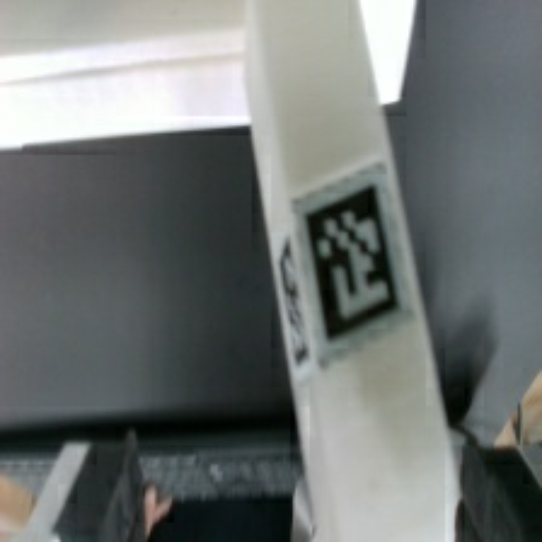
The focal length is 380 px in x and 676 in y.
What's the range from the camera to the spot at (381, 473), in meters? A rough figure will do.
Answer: 0.09 m
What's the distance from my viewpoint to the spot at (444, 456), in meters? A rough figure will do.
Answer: 0.09 m
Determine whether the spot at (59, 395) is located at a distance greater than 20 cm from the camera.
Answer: Yes
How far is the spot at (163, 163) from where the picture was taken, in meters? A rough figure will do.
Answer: 0.23 m
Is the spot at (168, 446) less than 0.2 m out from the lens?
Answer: No
